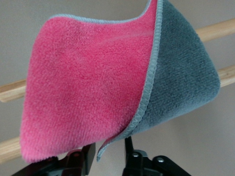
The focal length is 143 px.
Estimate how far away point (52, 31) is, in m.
0.110
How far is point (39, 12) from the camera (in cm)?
20.5
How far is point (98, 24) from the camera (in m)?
0.129
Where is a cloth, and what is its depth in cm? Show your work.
Pixel: (92, 84)
Edge pixels: (25, 96), (213, 65)
Apparent span = √((213 - 25)² + (96 - 65)²) = 191 px
Actual span ≈ 13.5 cm
Depth = focal length × actual span / apparent span = 143 × 13.5 / 191 = 10.1 cm
